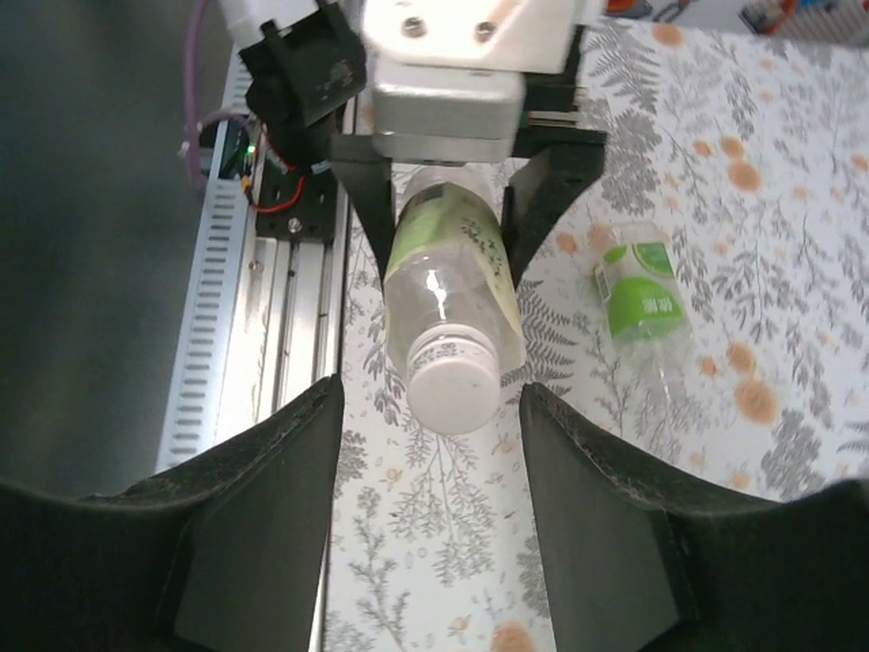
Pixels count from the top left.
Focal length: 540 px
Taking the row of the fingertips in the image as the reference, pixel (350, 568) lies below it.
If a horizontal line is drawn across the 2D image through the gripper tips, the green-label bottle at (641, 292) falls above it.
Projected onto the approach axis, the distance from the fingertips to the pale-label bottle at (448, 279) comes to 55 mm.
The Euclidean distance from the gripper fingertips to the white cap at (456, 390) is 17 mm.
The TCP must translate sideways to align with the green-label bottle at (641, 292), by 174 mm to the right.
